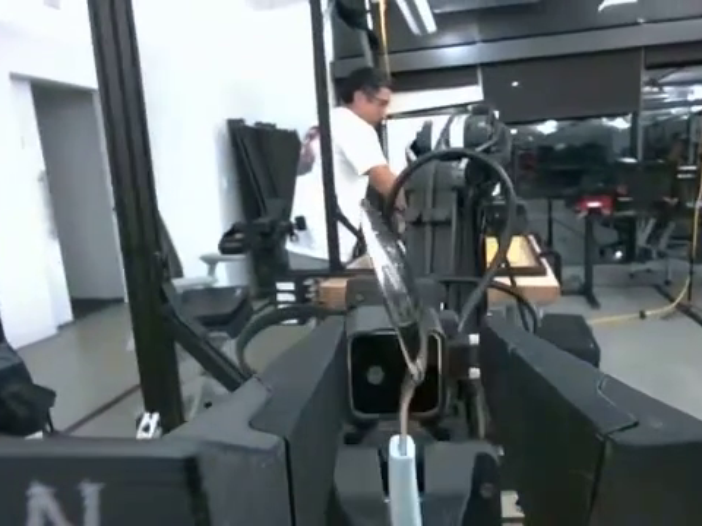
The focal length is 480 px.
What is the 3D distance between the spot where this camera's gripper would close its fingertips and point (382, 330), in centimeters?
10.1

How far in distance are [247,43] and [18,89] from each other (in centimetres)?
178.8

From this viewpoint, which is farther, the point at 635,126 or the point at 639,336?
the point at 635,126

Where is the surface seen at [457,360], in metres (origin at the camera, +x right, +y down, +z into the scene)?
(0.049, 0.045, 0.219)

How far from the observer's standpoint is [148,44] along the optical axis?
3.655 m

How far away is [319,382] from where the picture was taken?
2.99 inches

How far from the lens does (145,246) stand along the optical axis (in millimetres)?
534

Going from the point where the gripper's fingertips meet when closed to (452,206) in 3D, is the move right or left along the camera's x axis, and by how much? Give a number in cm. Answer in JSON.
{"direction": "right", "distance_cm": 6.0}

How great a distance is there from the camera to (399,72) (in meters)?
4.684

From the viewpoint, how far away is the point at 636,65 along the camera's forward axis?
3.967 metres

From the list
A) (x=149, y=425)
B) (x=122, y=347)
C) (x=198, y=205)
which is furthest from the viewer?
(x=198, y=205)

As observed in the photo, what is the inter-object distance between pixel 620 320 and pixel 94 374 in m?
3.676

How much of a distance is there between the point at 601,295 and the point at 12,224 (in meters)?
4.667

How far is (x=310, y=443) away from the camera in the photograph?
0.236 feet

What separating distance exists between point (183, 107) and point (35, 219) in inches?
56.70

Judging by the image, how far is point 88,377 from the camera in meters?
3.112

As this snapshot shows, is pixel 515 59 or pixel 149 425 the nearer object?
pixel 149 425

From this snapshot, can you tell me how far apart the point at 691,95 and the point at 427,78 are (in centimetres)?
232.6

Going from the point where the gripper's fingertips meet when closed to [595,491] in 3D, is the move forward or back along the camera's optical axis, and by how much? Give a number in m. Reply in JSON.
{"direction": "back", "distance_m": 0.049}

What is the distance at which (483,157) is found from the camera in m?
0.362

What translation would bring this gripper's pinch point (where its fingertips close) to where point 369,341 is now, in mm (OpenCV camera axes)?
(-9, 16, 98)

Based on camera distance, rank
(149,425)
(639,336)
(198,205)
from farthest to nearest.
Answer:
(198,205)
(639,336)
(149,425)

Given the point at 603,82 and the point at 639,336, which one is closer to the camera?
the point at 639,336

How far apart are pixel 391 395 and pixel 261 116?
4397 mm

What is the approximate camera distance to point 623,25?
12.982 feet

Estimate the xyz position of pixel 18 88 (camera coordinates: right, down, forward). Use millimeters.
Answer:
(-2505, -1320, 3700)

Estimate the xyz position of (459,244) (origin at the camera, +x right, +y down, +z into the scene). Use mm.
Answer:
(84, -14, 360)
